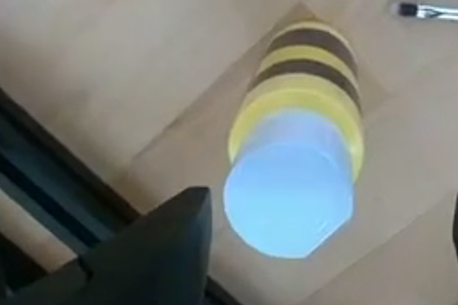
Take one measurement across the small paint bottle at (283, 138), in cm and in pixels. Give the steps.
True size ≈ 3.1 cm
Edges: (231, 133), (362, 146)
Size in pixels = sqrt((362 - 231)^2 + (146 - 133)^2) = 132 px
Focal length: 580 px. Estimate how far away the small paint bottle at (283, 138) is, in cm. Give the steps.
Distance = focal length * true size / size in pixels = 580 * 3.1 / 132 = 13.6 cm
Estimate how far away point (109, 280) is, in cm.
6.8
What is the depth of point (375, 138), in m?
0.218
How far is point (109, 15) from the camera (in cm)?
20.8
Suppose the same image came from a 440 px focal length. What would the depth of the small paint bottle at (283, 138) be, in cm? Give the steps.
Distance = focal length * true size / size in pixels = 440 * 3.1 / 132 = 10.3 cm
